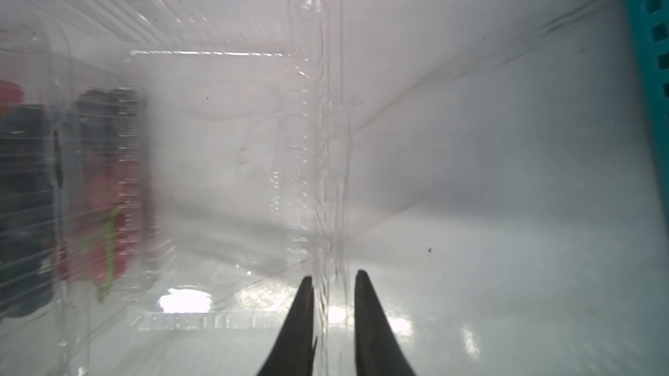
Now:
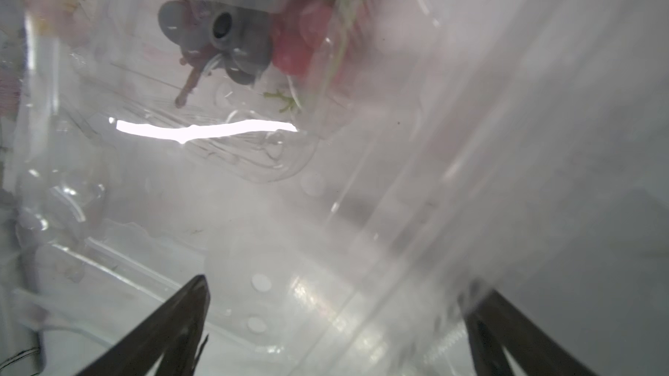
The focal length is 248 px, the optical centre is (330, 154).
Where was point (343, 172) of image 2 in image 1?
[182, 150]
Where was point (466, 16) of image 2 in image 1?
[232, 7]
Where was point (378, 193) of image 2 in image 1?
[212, 156]
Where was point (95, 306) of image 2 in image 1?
out of view
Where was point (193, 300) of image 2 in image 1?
on the gripper
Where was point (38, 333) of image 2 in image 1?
out of view
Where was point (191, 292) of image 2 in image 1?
on the gripper
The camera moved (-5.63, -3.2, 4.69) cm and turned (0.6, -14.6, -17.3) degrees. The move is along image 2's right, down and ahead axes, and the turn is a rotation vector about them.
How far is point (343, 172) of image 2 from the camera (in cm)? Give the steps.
Same point in image 1: (182, 150)
Lens distortion: small
Without the rotation = (182, 150) rotated by (-0.6, 14.6, 17.3) degrees = (264, 122)
Shift in x = 264 - 343 = -79 px
Pixels from centre = 264 - 330 = -66 px
Depth = (focal length × move right - pixels from centre × move ahead) / shift = (248 × (-5.63) - (-66) × 4.69) / (-79) = (-1396.24 - (-309.54)) / (-79) = -1086.7 / (-79) = 13.8 cm
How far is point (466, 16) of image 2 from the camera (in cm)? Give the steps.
Same point in image 1: (232, 7)
Lens distortion: small, but non-square pixels can throw off triangulation
Depth by eye ≈ 11.5 cm
